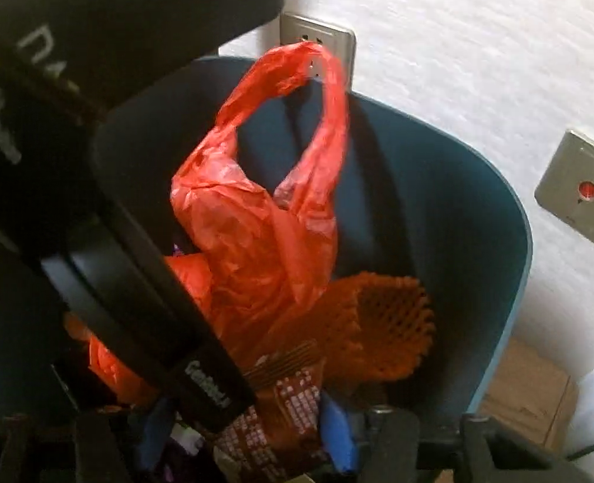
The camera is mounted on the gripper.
Looking through the camera, the surface at (485, 166) is about 18.7 cm away.
Of the surface at (403, 420) and the surface at (455, 116), the one in front from the camera's view is the surface at (403, 420).
The surface at (539, 40) is at a depth of 26.8 cm.
Looking through the camera, the surface at (522, 151) is about 34.3 cm away.
The distance from the surface at (459, 119) to the surface at (403, 420) is 33.9 cm.
